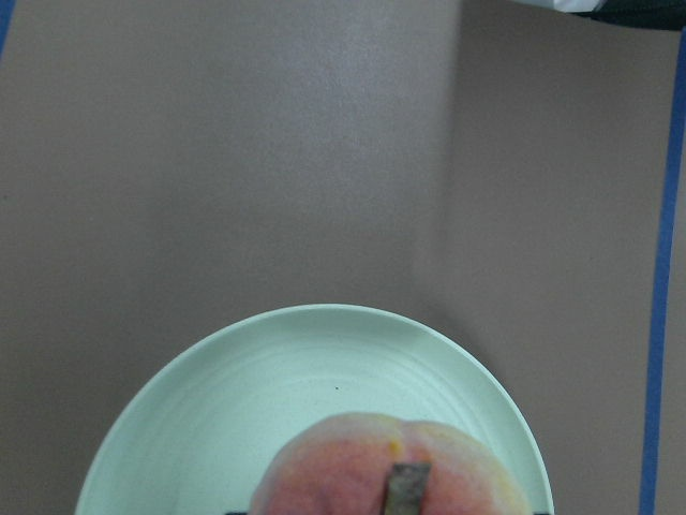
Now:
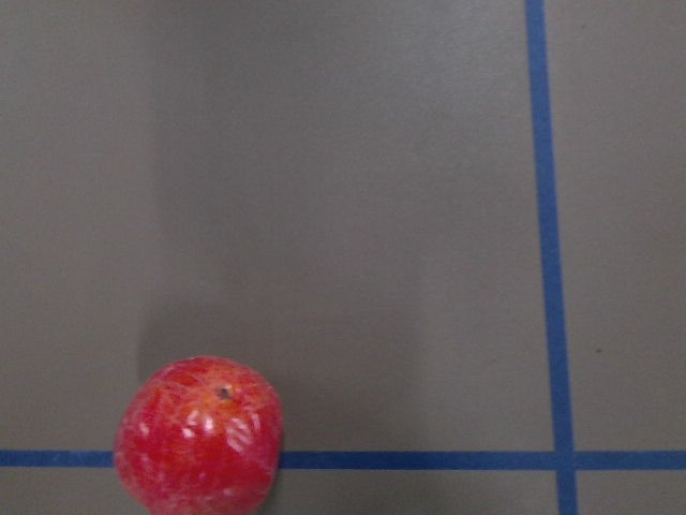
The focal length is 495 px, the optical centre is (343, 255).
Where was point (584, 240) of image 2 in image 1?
out of view
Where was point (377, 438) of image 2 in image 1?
out of view
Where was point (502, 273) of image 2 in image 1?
out of view
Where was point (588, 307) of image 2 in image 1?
out of view
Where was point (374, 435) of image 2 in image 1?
out of view
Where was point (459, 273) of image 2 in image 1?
out of view
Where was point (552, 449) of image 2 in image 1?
out of view
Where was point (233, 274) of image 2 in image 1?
out of view
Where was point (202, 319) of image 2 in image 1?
out of view
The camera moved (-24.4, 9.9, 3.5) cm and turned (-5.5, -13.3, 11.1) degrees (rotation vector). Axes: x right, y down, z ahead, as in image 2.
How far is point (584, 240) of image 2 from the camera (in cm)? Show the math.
Match in image 1: out of view, so can't triangulate
Depth ≈ 26.2 cm
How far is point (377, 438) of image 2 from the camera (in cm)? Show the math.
Match in image 1: out of view, so can't triangulate
Depth ≈ 27.1 cm
